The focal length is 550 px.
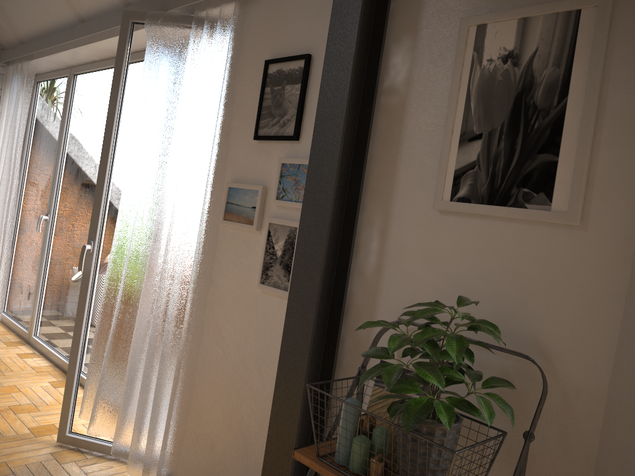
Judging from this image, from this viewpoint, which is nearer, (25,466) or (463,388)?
(463,388)

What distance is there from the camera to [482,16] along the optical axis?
62.2 inches

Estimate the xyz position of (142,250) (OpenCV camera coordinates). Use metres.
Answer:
(-0.85, 0.18, 2.67)

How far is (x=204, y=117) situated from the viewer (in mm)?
2492

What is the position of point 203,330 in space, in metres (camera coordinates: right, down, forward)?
(-0.50, 0.51, 2.39)

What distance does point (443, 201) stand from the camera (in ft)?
5.26

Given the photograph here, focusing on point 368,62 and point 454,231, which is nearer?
point 454,231

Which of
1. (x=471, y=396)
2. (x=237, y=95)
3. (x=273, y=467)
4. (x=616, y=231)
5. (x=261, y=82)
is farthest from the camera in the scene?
(x=237, y=95)

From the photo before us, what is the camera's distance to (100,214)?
110 inches

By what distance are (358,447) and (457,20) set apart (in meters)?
1.25

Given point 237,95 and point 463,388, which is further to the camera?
point 237,95

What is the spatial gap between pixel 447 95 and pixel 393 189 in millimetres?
334

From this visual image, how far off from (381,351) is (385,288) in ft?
1.57

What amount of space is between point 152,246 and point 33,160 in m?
2.96

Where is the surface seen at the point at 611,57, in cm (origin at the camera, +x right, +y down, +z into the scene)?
(72, -39, 135)

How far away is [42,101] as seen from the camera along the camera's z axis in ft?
16.1

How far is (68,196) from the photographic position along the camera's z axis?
425 centimetres

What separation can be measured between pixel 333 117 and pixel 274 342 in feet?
2.90

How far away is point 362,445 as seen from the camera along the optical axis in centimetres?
135

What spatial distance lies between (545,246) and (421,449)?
1.94 ft

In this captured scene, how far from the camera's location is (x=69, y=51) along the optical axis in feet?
12.9

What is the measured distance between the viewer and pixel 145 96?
2734 millimetres

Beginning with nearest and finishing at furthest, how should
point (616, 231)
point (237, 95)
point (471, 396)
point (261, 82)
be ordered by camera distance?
point (616, 231) → point (471, 396) → point (261, 82) → point (237, 95)
